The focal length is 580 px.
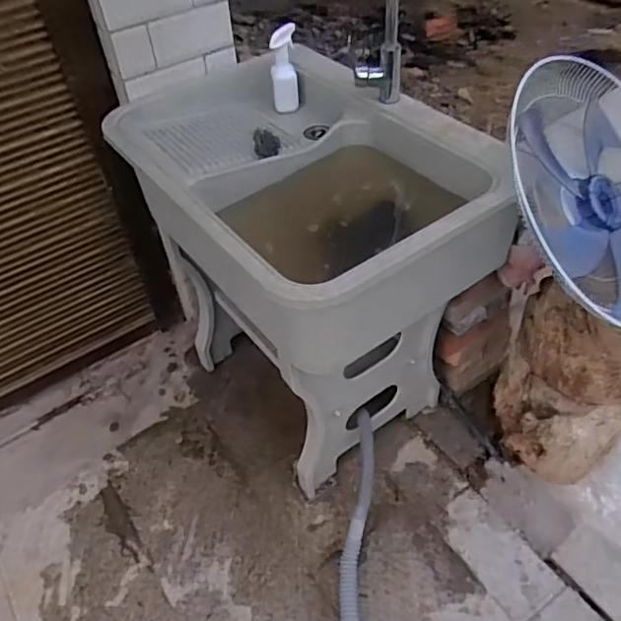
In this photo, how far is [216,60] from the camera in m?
1.307

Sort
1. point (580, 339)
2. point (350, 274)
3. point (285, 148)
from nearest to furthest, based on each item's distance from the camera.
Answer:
point (350, 274) < point (580, 339) < point (285, 148)

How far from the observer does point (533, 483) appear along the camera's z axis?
4.601ft

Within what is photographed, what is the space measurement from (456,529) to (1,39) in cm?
140.2

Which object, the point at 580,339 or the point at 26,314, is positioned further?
the point at 26,314

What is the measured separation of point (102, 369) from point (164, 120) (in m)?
0.763

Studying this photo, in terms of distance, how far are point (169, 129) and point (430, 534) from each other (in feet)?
3.531

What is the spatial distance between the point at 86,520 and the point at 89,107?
0.949m

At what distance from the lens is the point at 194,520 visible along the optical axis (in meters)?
1.398

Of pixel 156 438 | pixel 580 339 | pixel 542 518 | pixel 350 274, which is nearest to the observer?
pixel 350 274

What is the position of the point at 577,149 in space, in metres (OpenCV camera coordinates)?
(0.460, -0.278, 1.004)

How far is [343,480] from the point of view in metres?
1.430

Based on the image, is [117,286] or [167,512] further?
[117,286]

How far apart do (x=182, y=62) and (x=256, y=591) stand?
117.3cm

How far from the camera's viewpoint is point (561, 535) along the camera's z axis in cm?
132.6

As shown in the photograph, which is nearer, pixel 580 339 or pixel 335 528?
pixel 580 339

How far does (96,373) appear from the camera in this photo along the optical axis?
1653mm

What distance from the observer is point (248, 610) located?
1261mm

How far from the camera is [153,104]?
1233 millimetres

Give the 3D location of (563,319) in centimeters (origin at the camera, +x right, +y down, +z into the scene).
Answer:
(48.3, 1.8, 111.2)

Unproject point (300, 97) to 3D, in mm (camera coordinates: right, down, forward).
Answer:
(-24, -492, 1343)

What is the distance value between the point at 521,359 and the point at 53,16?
1.213m

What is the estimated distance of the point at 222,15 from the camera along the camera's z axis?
4.123ft
